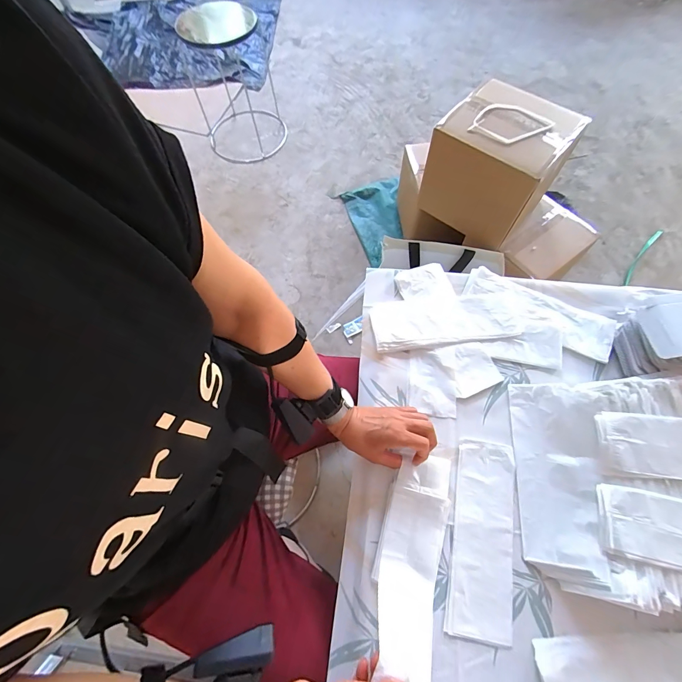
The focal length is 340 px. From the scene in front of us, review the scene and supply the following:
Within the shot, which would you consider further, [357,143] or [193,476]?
[357,143]

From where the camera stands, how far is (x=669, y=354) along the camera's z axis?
1.631 ft

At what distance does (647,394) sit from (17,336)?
0.67 metres

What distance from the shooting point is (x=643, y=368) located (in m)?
0.55

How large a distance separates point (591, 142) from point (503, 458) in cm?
164.9

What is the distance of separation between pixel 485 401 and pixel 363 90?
1810 millimetres

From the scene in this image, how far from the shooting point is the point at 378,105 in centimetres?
163.5

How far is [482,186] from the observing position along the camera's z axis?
86.4cm

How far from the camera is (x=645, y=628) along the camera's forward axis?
17.45 inches

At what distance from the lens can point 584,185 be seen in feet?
4.75

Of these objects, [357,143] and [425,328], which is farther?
[357,143]

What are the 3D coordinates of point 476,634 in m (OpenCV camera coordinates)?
(0.177, 0.383, 0.444)

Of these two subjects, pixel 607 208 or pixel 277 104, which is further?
pixel 277 104

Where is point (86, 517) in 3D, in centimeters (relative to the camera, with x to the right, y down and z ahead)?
(-14.6, 10.1, 19.5)

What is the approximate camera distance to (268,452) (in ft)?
1.47

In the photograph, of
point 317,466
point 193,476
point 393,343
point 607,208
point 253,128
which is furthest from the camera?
point 253,128

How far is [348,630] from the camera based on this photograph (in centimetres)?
45.3

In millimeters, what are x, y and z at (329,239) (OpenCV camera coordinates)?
(-46, -405, 1363)

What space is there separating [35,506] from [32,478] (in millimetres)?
18

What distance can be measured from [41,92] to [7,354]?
122 mm

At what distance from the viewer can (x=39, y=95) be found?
0.516 ft

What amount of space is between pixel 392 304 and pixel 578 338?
328 millimetres

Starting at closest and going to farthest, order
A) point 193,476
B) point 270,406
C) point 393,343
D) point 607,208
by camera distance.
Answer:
point 193,476
point 270,406
point 393,343
point 607,208
